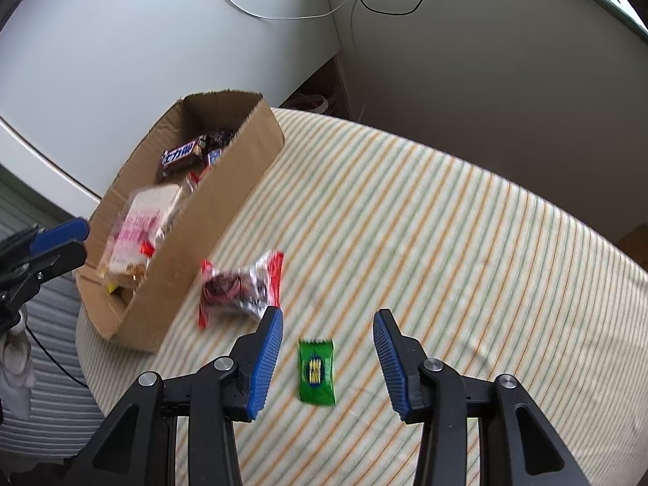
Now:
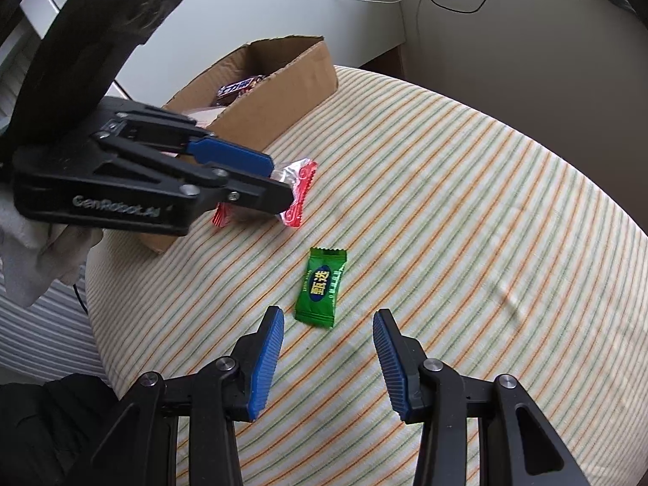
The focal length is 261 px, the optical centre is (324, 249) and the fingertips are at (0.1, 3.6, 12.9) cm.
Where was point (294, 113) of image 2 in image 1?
[247, 187]
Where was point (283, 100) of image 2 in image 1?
[233, 181]
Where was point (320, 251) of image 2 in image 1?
[308, 343]
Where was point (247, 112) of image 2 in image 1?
[200, 206]
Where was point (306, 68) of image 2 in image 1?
[250, 137]
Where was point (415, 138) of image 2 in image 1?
[375, 203]
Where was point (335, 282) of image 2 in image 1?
[328, 369]
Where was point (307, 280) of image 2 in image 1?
[303, 369]
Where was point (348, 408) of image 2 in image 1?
[363, 458]
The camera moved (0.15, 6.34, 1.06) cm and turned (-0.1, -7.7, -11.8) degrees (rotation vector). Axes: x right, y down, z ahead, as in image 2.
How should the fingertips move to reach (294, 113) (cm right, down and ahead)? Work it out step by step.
In image 1: (247, 187)
Lens distortion: too large to triangulate
Depth ≈ 23.2 cm
Right of the camera ≈ -3.0 cm
Down from the camera ≈ -13.4 cm
Offset = (right, down, depth) - fingertips = (-3.0, -13.4, 23.2) - (0.1, 3.6, 12.9) = (-3.1, -17.0, 10.3) cm
Would the fingertips close on that exact spot? no
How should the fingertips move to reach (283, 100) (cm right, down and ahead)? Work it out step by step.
In image 1: (233, 181)
Lens distortion: too large to triangulate
Depth ≈ 21.0 cm
Right of the camera ≈ -3.8 cm
Down from the camera ≈ -13.7 cm
Offset = (right, down, depth) - fingertips = (-3.8, -13.7, 21.0) - (0.1, 3.6, 12.9) = (-3.9, -17.3, 8.1) cm
Would the fingertips close on that exact spot? no
